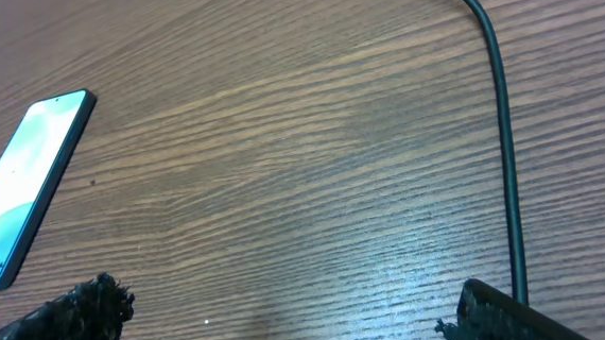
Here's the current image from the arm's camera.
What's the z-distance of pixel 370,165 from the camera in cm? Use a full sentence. Pixel 370,165 appears at a camera distance of 16.5cm.
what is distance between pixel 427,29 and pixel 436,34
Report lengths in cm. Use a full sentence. The segment joining pixel 427,29 and pixel 436,34 has a length of 0.7cm.
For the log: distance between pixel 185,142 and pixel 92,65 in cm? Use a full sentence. Pixel 185,142 and pixel 92,65 sit about 17.4cm from each other.
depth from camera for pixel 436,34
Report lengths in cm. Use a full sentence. The depth at pixel 436,34 is 18.9cm.
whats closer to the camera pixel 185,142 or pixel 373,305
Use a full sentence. Depth-wise, of pixel 185,142 and pixel 373,305, the nearer is pixel 373,305.
